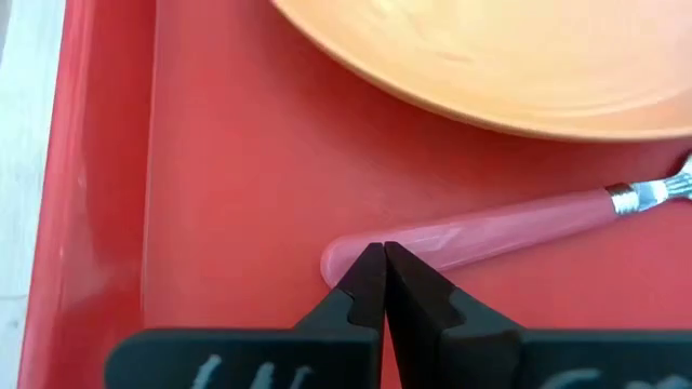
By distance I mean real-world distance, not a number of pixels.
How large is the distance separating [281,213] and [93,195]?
0.057 metres

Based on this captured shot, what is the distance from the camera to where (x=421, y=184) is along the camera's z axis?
12.0 centimetres

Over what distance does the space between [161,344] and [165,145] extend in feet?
0.357

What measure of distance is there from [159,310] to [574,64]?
16.5cm

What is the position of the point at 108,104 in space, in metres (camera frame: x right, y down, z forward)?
(-0.080, -0.030, 0.115)

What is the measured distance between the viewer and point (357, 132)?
0.126 meters

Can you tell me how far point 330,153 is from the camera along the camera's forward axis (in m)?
0.125

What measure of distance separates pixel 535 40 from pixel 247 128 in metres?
0.111

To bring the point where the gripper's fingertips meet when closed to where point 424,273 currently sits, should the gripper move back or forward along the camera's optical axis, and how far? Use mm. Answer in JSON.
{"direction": "back", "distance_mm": 29}

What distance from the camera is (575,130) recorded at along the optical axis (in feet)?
0.291

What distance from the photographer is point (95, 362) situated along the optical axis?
0.316 feet

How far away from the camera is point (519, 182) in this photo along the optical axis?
120 mm

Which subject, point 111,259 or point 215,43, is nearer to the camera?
point 111,259

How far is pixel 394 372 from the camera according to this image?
10.7cm

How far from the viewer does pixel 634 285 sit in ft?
0.368

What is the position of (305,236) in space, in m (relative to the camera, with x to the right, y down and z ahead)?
(-0.015, 0.014, 0.117)

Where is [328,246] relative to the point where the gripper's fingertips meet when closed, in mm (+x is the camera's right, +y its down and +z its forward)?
(-17, -1, 7)

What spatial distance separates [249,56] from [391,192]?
0.077 m

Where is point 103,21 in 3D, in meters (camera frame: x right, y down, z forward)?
(-0.085, -0.061, 0.120)

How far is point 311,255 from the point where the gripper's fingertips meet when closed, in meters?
0.024

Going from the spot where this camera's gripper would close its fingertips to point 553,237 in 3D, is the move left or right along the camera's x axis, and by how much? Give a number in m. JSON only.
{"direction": "right", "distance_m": 0.056}

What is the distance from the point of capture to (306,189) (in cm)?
12.1

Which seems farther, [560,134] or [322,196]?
[322,196]

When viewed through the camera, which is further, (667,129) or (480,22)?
(480,22)

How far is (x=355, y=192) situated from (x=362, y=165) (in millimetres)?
10
